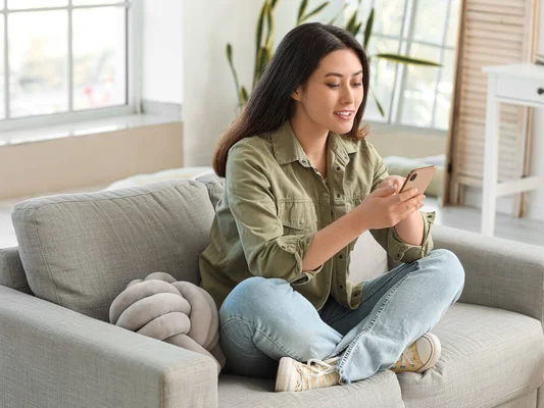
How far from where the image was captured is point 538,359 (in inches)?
146

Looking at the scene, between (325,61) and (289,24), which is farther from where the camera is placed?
(289,24)

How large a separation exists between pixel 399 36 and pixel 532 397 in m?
4.88

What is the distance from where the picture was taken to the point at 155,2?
8.29m

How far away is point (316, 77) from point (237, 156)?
25 centimetres

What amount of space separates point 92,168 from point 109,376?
5.25 m

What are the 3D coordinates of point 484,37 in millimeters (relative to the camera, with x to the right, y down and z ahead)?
(1067, -838, 7498)

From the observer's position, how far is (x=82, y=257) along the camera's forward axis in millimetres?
3224

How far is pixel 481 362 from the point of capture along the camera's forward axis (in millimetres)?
3417

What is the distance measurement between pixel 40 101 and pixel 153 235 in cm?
475

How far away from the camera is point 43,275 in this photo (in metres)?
3.16

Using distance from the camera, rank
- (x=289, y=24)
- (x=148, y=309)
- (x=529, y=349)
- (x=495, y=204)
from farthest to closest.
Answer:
(x=289, y=24), (x=495, y=204), (x=529, y=349), (x=148, y=309)

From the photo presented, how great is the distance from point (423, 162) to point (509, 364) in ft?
15.1

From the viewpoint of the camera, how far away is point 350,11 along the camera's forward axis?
8.80m

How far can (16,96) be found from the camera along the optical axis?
7849 mm

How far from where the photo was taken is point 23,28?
7761mm

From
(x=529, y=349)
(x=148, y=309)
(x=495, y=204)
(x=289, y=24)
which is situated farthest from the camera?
(x=289, y=24)

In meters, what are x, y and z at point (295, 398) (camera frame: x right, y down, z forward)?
(0.05, 0.38, 2.92)

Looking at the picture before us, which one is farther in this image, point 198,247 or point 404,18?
point 404,18

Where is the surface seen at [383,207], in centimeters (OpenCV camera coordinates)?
(24, 1, 319)

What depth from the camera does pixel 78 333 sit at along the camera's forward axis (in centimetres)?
286

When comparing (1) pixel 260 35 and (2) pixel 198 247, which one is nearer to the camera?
(2) pixel 198 247

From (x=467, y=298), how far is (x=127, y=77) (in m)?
4.91
